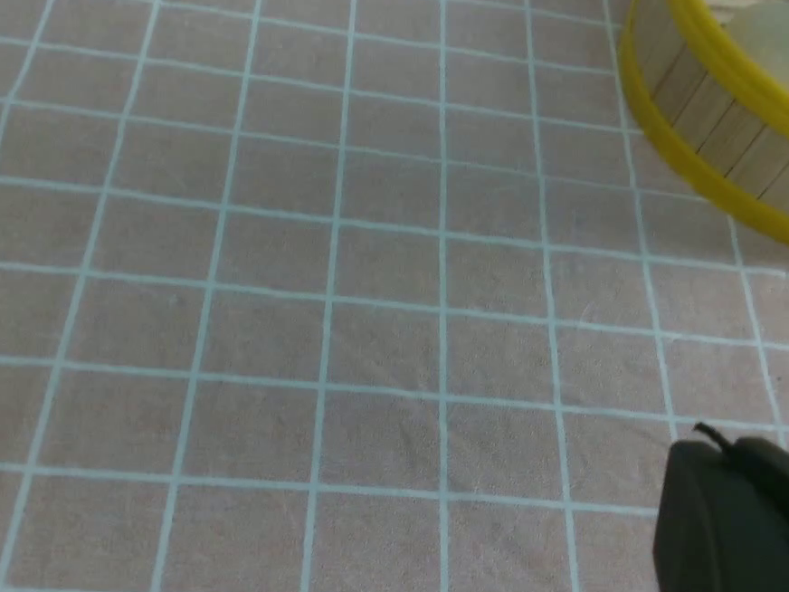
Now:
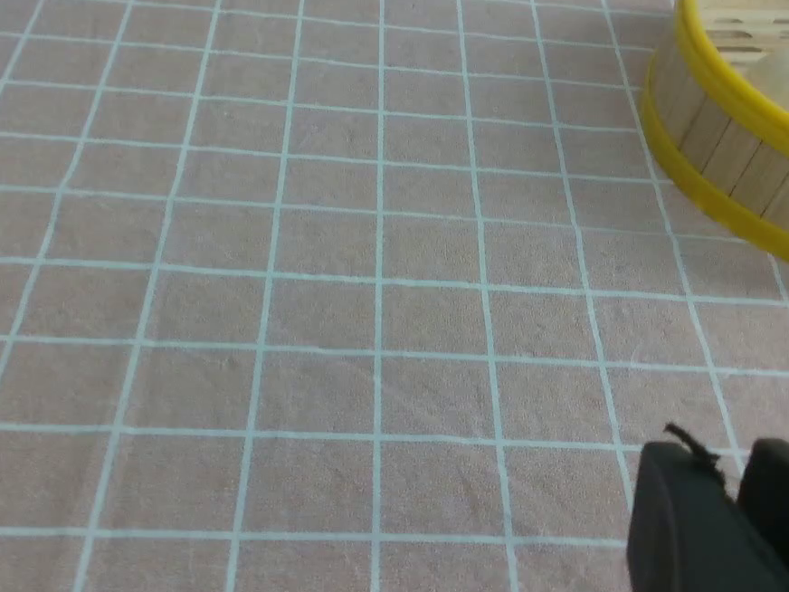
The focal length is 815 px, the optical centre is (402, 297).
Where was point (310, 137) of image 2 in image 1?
[275, 56]
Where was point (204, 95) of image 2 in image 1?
[166, 1]
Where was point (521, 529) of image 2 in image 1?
[456, 485]
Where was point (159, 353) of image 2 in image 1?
[105, 285]
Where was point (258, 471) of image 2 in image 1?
[200, 414]
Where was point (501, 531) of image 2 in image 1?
[436, 487]
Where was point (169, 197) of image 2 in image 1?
[122, 115]
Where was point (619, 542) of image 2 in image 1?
[549, 503]
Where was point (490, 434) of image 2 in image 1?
[435, 388]
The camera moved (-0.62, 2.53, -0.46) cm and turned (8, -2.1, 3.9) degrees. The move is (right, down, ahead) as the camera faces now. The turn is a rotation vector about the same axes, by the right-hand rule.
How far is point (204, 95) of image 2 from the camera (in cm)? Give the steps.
In image 1: (166, 1)
Lens distortion: small
Corrected for the turn = (166, 1) rotated by (-8, 2.1, -3.9) degrees = (191, 141)
Disparity in y = 141 - 95 = 46 px
Pixels from centre = 141 - 297 = -156 px
Depth = (focal length * move down - pixels from centre * move ahead) / disparity = (815 * 2.53 - (-156) * (-0.46)) / 46 = (2061.95 - 71.76) / 46 = 1990.19 / 46 = 43.3 cm
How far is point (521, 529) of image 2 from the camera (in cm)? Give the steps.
In image 1: (456, 485)
Lens distortion: small
Corrected for the turn = (456, 485) rotated by (-8, 2.1, -3.9) degrees = (506, 605)
Disparity in y = 605 - 529 = 76 px
Pixels from centre = 605 - 297 = 308 px
Depth = (focal length * move down - pixels from centre * move ahead) / disparity = (815 * 2.53 - 308 * (-0.46)) / 76 = (2061.95 - (-141.68)) / 76 = 2203.63 / 76 = 29.0 cm
